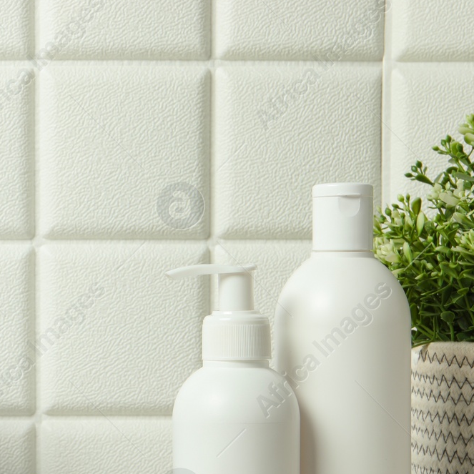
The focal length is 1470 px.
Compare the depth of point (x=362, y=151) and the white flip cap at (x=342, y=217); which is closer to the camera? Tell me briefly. The white flip cap at (x=342, y=217) sits closer.
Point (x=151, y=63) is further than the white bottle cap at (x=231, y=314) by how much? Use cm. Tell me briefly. My estimate is 19.4 centimeters.
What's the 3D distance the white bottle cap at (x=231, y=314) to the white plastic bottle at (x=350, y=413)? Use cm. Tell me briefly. Roughly 6.9 centimeters.
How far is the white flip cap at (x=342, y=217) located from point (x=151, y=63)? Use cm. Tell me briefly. Straight line: 21.9 centimeters.
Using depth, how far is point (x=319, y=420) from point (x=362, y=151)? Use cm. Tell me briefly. ~24.0 centimeters
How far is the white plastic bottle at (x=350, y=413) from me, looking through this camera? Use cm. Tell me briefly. Roughly 65.1 centimeters from the viewpoint.
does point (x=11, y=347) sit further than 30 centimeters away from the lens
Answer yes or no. yes
